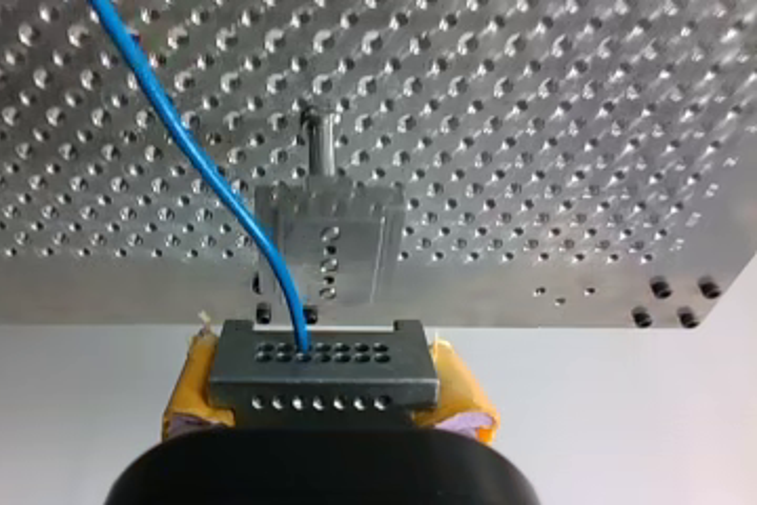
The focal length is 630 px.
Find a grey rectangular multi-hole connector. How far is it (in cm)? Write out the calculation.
Location: (364, 371)
Endpoints: (211, 371), (434, 371)
Span in the image = 434 - 211 = 223 px
Real span ~ 4.1 cm
Depth = focal length * real span / span in the image = 630 * 4.1 / 223 = 11.6 cm
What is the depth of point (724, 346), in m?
0.650
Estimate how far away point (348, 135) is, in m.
0.303
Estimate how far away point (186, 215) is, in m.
0.340
